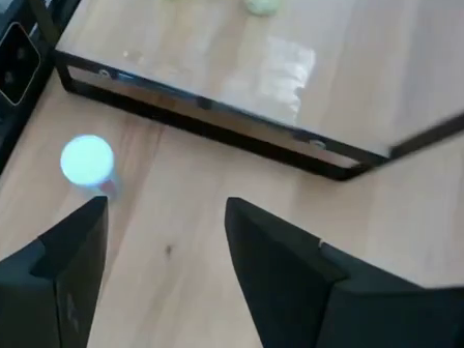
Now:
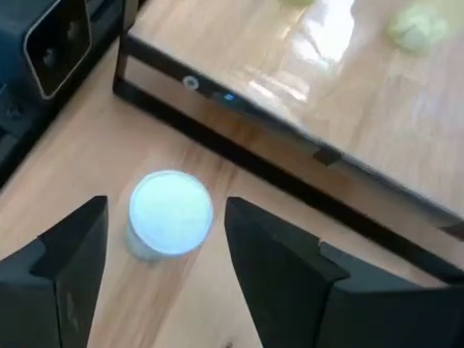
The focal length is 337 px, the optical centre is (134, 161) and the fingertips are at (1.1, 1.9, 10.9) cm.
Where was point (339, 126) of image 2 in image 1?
[206, 78]
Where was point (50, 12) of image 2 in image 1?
out of view
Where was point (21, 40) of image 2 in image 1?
out of view
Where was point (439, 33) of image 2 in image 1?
out of view
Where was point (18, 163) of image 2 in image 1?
[8, 155]
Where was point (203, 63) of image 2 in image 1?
[109, 58]
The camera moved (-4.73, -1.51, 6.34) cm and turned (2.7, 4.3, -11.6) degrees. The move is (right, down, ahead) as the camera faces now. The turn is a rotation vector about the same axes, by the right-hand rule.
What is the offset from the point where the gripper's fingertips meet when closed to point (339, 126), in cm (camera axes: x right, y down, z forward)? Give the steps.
Match in image 1: (206, 78)
Lens distortion: small
Corrected for the turn = (206, 78) rotated by (-2.7, -4.3, 11.6) degrees = (193, 109)
Shift in x = 193 - 339 = -146 px
Pixels from centre = 193 - 134 = 59 px
Depth = (focal length × move right - pixels from centre × move ahead) / shift = (337 × (-4.73) - 59 × 6.34) / (-146) = (-1594.01 - 374.06) / (-146) = -1968.07 / (-146) = 13.5 cm
Right of the camera = (x - centre x) × depth / focal length = (339 - 134) × 13.5 / 337 = 8.2 cm
Down from the camera = (y - centre y) × depth / focal length = (126 - 161) × 13.5 / 337 = -1.4 cm
From the fingertips = (right, down, depth) - fingertips = (8.2, -1.4, 13.5) - (1.1, 1.9, 10.9) = (7.1, -3.3, 2.6) cm
If I closed now, would that point be between the fingertips? no
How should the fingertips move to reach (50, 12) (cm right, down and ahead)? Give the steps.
Match in image 1: out of view, so can't triangulate
Estimated depth ≈ 13.2 cm
Right of the camera = (x - centre x) × depth / focal length = (50 - 134) × 13.2 / 337 = -3.3 cm
Down from the camera = (y - centre y) × depth / focal length = (12 - 161) × 13.2 / 337 = -5.8 cm
From the fingertips = (right, down, depth) - fingertips = (-3.3, -5.8, 13.2) - (1.1, 1.9, 10.9) = (-4.4, -7.7, 2.3) cm
If I closed now, would that point be between the fingertips? no
